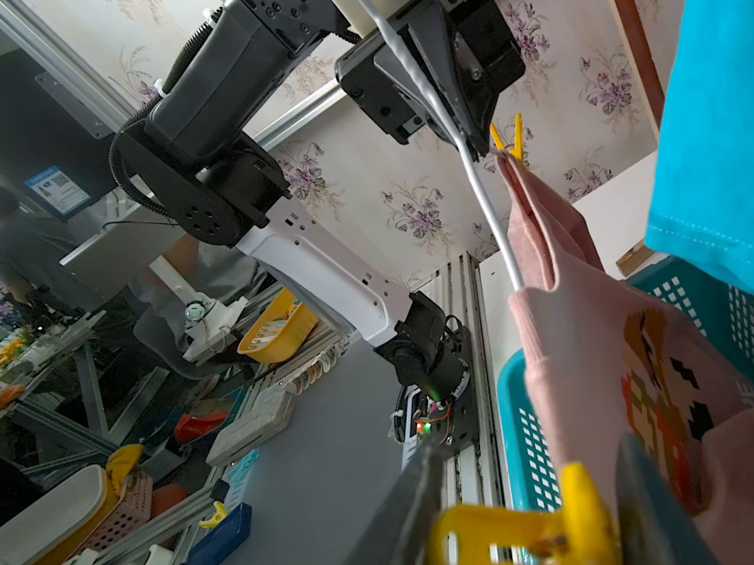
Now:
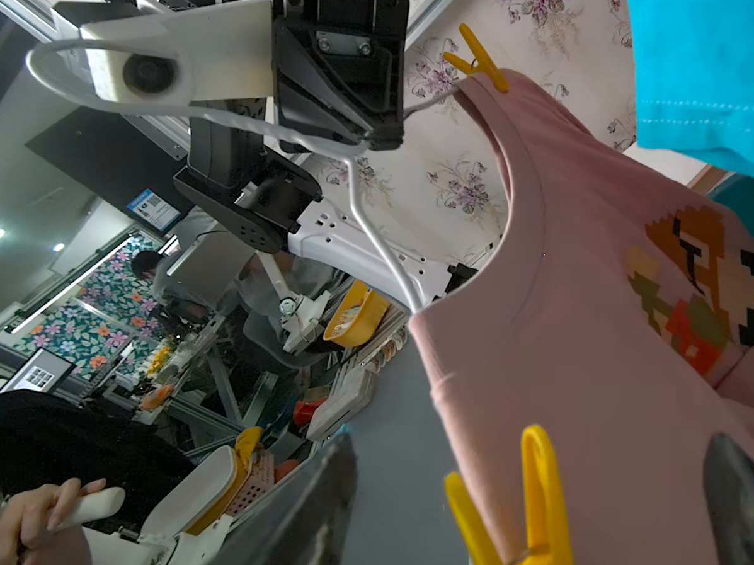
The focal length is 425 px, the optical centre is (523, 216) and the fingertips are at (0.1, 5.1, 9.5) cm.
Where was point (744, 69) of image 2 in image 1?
[753, 218]
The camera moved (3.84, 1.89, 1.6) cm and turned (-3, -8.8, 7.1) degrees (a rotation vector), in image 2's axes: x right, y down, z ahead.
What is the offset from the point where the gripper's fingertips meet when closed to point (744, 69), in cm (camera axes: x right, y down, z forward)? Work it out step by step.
Match in image 1: (753, 218)
Lens distortion: small
Corrected for the turn = (753, 218) rotated by (3, 8.8, -7.1) degrees = (843, 159)
Parallax in x = 843 - 744 = 99 px
Pixels from centre = 843 - 523 = 320 px
Depth = (focal length * move right - pixels from centre * move ahead) / parallax = (425 * 3.84 - 320 * 1.6) / 99 = (1632 - 512) / 99 = 1120 / 99 = 11.3 cm
Right of the camera ~ 5.9 cm
Down from the camera ~ -3.6 cm
Offset = (right, down, depth) - fingertips = (5.9, -3.6, 11.3) - (0.1, 5.1, 9.5) = (5.8, -8.7, 1.8) cm
Between the fingers? no
